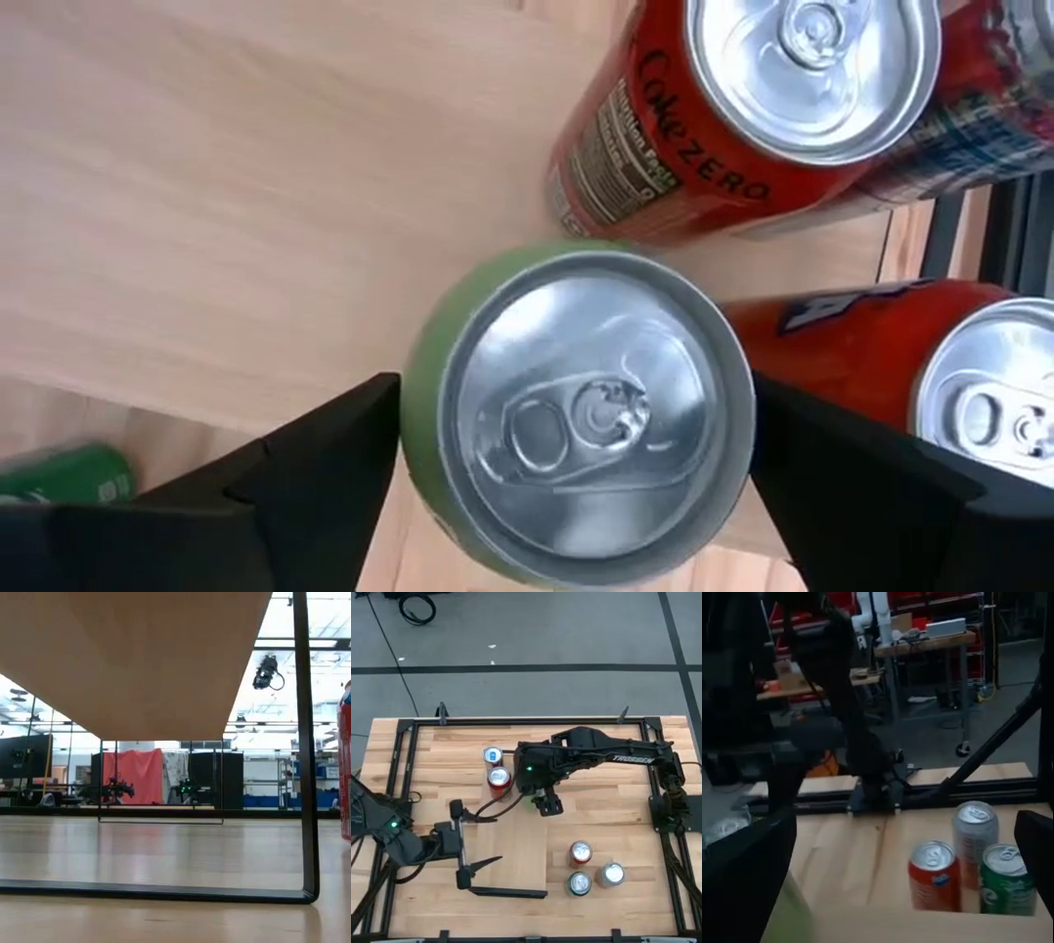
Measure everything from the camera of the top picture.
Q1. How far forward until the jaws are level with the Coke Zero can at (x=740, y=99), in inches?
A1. About 1 in along the axis.

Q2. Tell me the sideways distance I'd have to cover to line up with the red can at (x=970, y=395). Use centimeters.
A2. My estimate is 9 cm right.

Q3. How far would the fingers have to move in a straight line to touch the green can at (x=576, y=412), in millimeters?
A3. 22 mm from the fingertips.

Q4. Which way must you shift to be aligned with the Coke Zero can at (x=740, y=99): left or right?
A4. Right.

